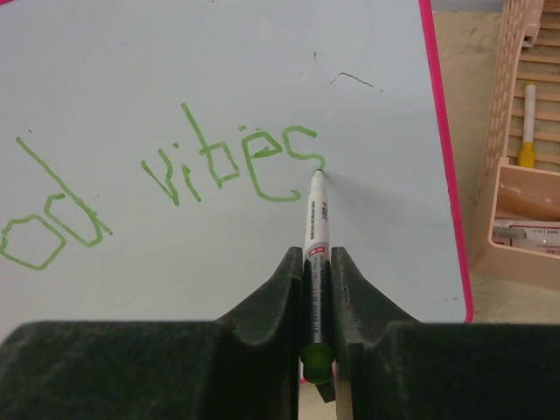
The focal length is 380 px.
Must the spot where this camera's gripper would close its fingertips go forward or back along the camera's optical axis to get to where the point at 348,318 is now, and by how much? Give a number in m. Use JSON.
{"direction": "back", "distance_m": 0.071}

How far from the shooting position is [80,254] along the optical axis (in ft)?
0.806

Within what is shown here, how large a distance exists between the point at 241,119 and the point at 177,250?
9.4 cm

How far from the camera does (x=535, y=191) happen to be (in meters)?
0.271

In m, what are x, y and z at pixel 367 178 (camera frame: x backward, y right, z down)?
(-0.212, 0.049, -0.018)

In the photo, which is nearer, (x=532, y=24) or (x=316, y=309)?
(x=316, y=309)

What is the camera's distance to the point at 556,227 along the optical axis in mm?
288

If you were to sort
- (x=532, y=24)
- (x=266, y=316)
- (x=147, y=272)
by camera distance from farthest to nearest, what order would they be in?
(x=532, y=24) → (x=147, y=272) → (x=266, y=316)

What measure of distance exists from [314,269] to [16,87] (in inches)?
7.11

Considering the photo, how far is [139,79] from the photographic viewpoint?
0.642 ft

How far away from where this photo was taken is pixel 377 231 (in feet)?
0.749

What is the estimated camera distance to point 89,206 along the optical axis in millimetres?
230

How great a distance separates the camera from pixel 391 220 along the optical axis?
0.224 m

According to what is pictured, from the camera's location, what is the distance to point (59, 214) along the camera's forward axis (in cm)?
23.3

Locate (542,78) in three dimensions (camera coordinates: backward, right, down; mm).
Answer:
(-352, 262, -132)

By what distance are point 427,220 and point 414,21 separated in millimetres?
110

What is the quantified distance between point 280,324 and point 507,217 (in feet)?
1.027

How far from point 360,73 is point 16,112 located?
0.572ft

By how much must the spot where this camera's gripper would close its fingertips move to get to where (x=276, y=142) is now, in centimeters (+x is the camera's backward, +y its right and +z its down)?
(-5.7, -1.7, -5.4)

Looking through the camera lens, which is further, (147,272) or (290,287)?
(147,272)

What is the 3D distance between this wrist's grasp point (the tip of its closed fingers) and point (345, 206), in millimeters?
79

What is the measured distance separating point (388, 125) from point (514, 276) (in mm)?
187

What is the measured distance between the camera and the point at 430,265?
239 millimetres

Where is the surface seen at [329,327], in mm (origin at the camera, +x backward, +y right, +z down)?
(-73, 10, 23)

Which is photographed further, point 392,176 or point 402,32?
point 392,176

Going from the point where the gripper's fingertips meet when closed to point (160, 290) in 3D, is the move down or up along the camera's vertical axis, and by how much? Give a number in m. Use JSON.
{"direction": "down", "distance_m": 0.035}

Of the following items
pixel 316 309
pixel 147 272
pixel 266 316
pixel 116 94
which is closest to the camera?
pixel 266 316
